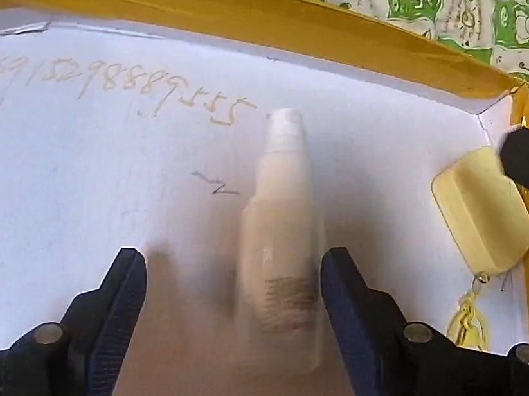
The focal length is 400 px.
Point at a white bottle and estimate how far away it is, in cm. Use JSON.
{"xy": [278, 320], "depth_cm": 12.7}
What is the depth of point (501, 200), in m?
0.172
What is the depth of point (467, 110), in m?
0.212
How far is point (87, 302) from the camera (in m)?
0.087
